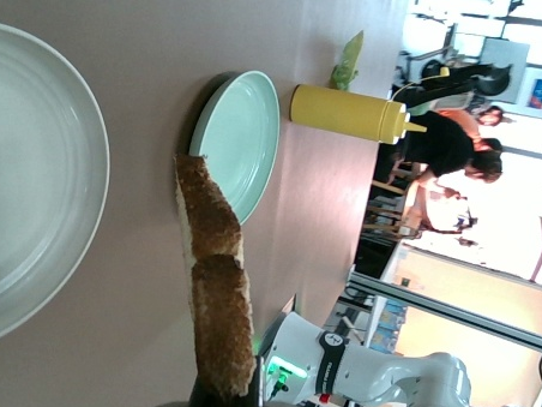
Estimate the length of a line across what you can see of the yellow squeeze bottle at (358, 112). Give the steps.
Actual size ≈ 6.0 cm
Opposite edges: (353, 136), (362, 95)
Size in pixels = sqrt((362 - 353)^2 + (136 - 95)^2) = 42 px
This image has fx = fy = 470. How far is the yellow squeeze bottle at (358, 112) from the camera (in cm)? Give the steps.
Distance = focal length * actual size / size in pixels = 470 * 6.0 / 42 = 67.1 cm
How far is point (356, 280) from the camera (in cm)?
167.6
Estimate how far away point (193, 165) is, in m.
0.197
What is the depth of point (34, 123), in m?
0.298
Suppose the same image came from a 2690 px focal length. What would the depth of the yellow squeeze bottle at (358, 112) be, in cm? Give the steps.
Distance = focal length * actual size / size in pixels = 2690 * 6.0 / 42 = 384.3 cm
